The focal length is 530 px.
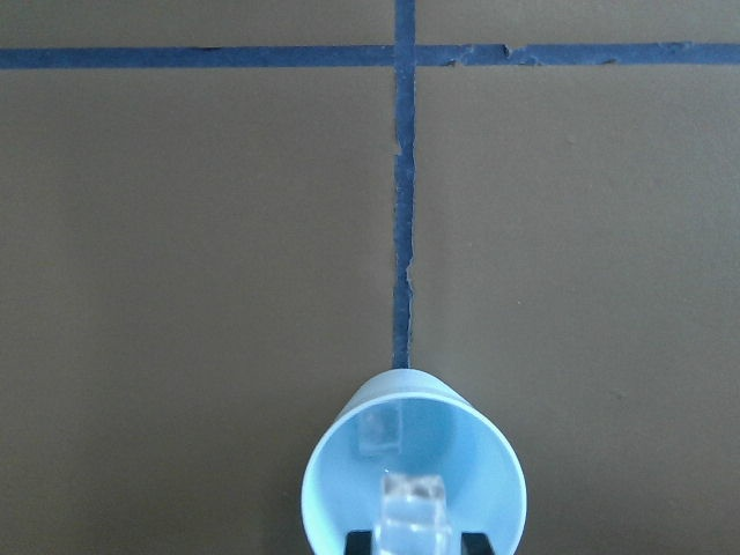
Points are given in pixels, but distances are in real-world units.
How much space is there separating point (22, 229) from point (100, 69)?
0.087 meters

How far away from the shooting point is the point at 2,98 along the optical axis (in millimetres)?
258

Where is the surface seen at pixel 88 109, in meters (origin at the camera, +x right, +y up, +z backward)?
(-0.137, 0.080, -0.258)

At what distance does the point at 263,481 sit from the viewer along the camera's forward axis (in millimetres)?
267

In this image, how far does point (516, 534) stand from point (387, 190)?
0.155 m

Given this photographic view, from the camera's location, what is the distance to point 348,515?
0.222m

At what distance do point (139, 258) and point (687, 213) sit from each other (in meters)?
0.266

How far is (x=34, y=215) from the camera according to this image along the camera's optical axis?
0.261 metres

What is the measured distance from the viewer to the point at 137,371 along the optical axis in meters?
0.265

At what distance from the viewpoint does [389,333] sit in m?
0.261

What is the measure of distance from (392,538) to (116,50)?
246 millimetres

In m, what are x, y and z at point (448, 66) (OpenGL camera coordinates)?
(0.036, 0.099, -0.253)

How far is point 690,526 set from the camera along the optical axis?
264 millimetres

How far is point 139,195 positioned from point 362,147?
111 mm

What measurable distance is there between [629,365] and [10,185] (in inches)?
12.37

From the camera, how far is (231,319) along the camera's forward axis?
10.33 inches

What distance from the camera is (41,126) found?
25.8 centimetres

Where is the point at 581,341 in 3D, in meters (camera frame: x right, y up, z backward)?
(0.102, -0.032, -0.260)
